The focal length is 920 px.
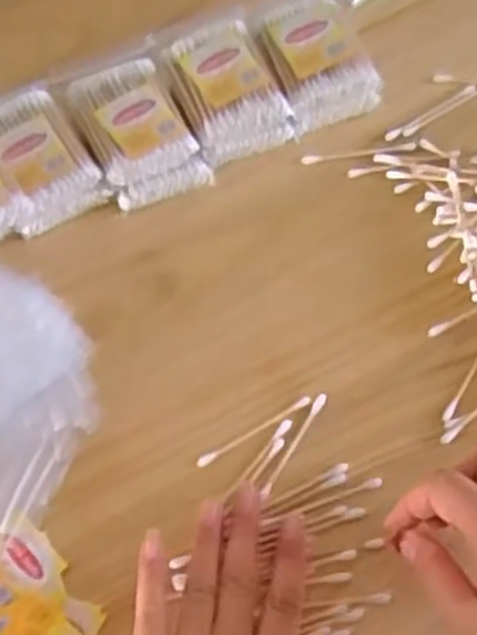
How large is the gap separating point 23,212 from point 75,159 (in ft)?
0.15

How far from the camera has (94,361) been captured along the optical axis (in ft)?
1.66

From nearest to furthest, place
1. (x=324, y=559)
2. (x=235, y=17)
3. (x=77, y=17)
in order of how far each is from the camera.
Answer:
(x=324, y=559)
(x=235, y=17)
(x=77, y=17)

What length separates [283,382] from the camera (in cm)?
50.7

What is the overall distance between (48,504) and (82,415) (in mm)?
51

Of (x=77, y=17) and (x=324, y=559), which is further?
(x=77, y=17)

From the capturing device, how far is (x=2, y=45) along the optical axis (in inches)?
24.34

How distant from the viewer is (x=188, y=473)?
482 mm

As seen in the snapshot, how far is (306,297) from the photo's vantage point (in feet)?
1.74

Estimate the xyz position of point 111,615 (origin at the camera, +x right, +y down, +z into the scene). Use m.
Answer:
(-0.064, 0.149, 0.450)

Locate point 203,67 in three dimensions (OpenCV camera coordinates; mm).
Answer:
(-21, -148, 556)

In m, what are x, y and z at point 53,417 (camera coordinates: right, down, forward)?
(-0.099, 0.054, 0.490)

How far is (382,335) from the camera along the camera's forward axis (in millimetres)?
518

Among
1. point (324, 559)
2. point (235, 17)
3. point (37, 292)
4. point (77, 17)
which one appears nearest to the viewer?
point (324, 559)

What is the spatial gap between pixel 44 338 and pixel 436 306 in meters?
0.22

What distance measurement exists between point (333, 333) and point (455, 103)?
178 millimetres

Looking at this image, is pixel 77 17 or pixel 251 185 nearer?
pixel 251 185

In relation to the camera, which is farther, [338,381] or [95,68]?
[95,68]

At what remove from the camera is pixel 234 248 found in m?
0.54

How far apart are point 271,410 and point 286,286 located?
7.8cm

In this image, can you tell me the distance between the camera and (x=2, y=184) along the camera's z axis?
0.51 meters

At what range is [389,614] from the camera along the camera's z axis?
0.45m

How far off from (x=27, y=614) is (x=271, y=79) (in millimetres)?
331
